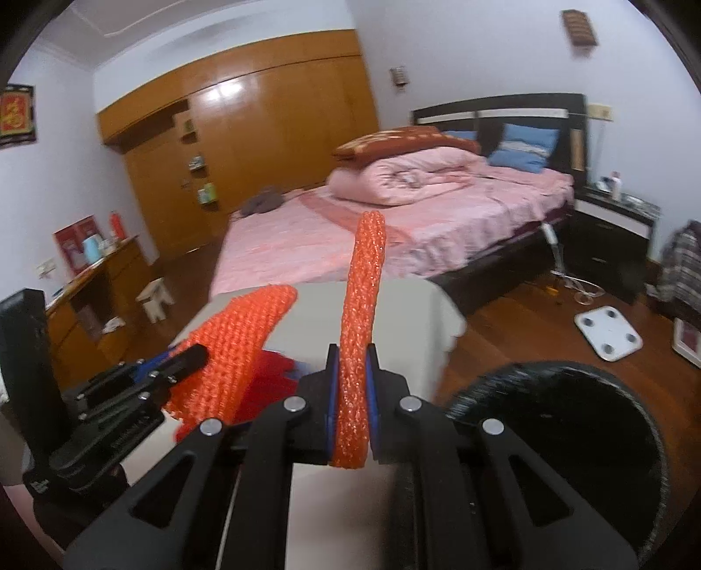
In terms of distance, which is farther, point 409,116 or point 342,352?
point 409,116

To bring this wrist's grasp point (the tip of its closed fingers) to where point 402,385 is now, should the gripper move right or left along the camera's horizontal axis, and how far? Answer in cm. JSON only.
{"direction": "right", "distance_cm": 1.8}

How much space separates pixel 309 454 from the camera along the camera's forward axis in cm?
7.1

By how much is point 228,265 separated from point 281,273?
0.345m

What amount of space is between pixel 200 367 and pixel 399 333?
315mm

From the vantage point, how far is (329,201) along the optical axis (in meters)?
1.569

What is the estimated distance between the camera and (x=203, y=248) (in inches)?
132.29

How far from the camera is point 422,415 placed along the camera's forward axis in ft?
0.256

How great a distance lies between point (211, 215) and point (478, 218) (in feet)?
10.565

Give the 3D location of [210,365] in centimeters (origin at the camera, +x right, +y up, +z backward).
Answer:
(-10.2, -5.5, -16.8)

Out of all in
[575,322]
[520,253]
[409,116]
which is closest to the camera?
[575,322]

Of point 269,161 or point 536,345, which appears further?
point 269,161

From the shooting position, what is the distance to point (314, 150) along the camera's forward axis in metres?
3.027

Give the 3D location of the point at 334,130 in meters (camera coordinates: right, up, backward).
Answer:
(-0.218, 1.998, -2.981)

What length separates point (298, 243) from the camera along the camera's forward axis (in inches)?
41.35

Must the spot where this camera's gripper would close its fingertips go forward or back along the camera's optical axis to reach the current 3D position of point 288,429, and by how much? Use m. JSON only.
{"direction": "back", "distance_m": 0.054}

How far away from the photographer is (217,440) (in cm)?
6.4

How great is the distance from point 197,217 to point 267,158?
133.4 cm

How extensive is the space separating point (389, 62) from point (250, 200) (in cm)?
229.5

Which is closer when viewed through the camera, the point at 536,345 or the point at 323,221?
the point at 536,345

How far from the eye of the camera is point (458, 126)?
1.878 meters

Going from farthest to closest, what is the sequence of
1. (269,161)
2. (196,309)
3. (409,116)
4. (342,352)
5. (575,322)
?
(269,161)
(409,116)
(196,309)
(575,322)
(342,352)

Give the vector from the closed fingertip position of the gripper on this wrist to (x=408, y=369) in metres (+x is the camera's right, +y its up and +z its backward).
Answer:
(0.076, -0.076, -0.222)

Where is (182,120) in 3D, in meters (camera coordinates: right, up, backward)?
(-2.125, 2.107, -2.384)

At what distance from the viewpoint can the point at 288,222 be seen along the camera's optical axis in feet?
4.520

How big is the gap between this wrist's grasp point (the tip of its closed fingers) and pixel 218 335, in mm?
120

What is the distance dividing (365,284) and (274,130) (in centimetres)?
335.0
